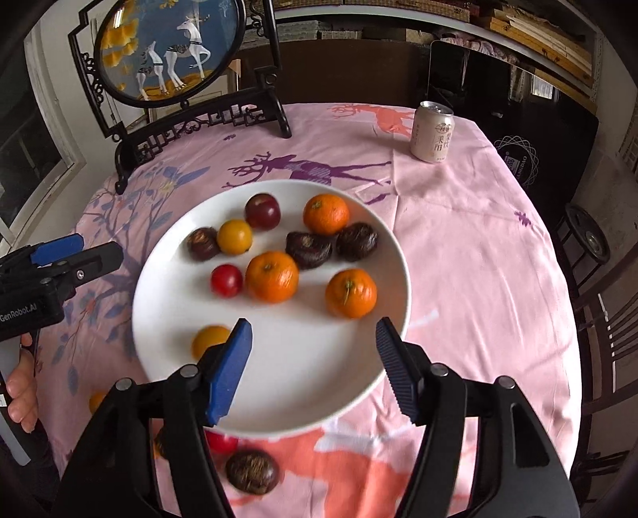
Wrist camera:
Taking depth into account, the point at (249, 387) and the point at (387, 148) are 15.1 inches apart.
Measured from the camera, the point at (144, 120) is 41.1 inches away.
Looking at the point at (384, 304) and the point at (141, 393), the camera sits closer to the point at (141, 393).
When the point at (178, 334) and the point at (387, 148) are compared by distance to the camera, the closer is the point at (178, 334).
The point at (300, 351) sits 7.5 inches from the camera.
